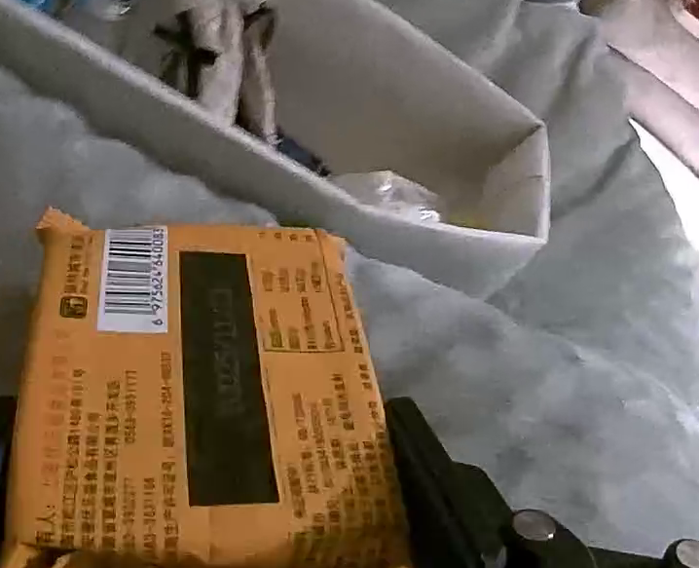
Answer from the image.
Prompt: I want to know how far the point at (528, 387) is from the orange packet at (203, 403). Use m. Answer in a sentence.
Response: It's about 0.095 m.

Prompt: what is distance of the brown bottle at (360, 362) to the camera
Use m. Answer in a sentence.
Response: This photo doesn't show any brown bottle.

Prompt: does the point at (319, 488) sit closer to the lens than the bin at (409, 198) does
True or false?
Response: true

